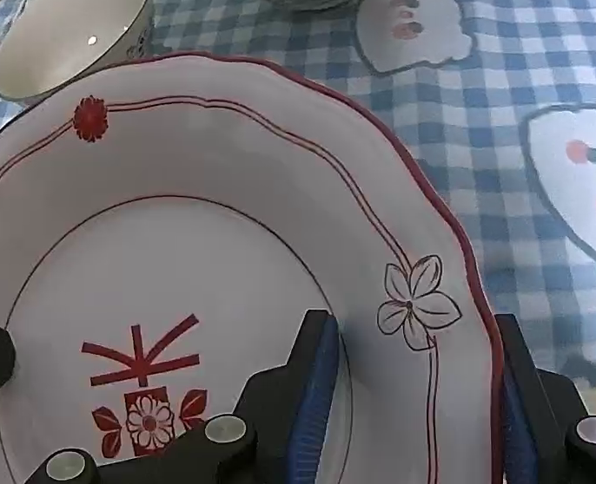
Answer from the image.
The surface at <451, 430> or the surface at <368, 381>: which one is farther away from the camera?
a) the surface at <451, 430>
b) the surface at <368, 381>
b

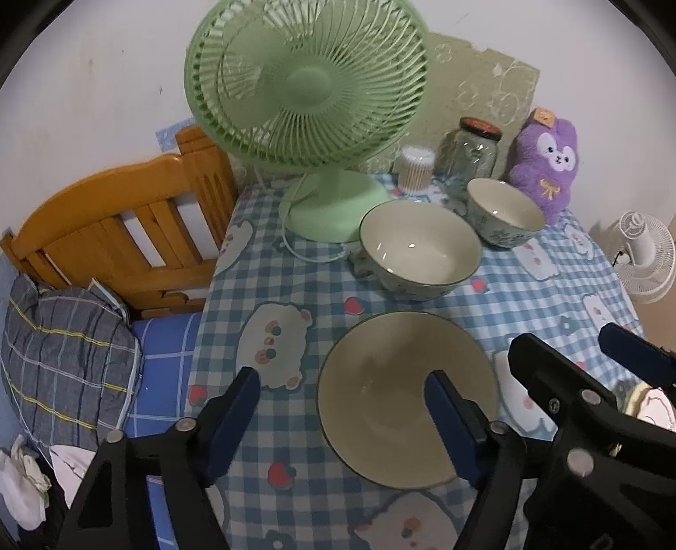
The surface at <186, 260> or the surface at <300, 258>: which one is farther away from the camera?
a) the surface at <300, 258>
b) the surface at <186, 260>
b

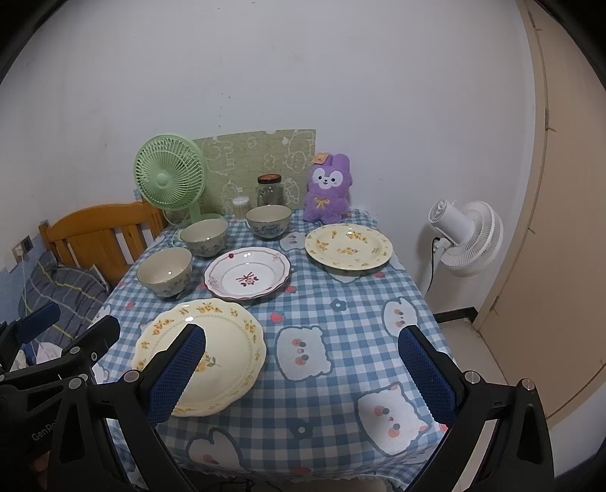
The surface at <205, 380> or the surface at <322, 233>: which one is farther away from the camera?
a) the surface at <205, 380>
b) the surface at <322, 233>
b

